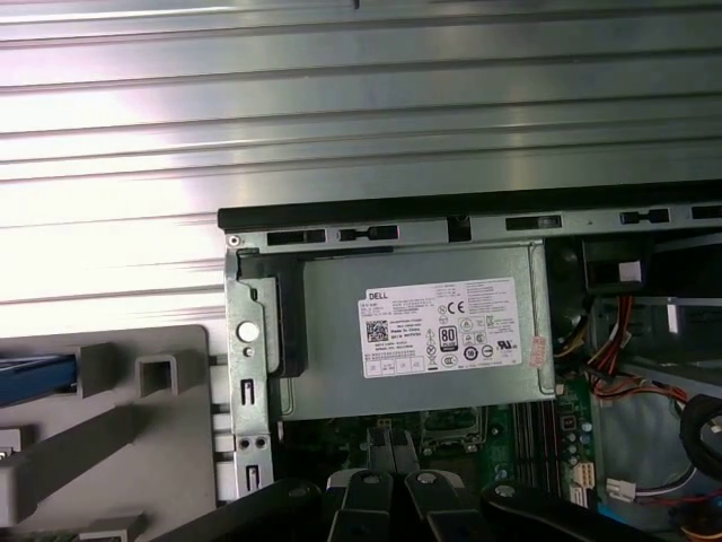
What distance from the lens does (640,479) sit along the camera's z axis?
0.37 meters

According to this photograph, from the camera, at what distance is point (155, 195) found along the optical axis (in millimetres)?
374

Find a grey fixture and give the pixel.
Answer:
[135, 452]

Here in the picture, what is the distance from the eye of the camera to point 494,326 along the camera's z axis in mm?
217

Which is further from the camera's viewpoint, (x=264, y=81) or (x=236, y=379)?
(x=264, y=81)

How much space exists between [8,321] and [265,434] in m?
0.30

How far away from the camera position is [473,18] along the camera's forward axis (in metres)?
0.39

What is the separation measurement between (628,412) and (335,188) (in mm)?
312

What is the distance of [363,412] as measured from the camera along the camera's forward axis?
0.702 ft

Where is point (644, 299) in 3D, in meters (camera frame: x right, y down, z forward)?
(0.200, 0.016, 0.311)

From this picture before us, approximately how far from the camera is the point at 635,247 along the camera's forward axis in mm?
222

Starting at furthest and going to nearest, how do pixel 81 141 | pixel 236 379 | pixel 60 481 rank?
pixel 81 141 → pixel 60 481 → pixel 236 379

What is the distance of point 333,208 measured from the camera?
0.680ft

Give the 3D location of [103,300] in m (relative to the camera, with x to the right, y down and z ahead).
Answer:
(-0.215, 0.020, 0.370)

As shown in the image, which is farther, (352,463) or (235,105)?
(235,105)

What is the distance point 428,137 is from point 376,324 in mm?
226

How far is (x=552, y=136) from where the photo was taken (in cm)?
38.7

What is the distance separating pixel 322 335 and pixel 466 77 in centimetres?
28.7

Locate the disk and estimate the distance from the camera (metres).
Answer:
(32, 376), 0.280 metres
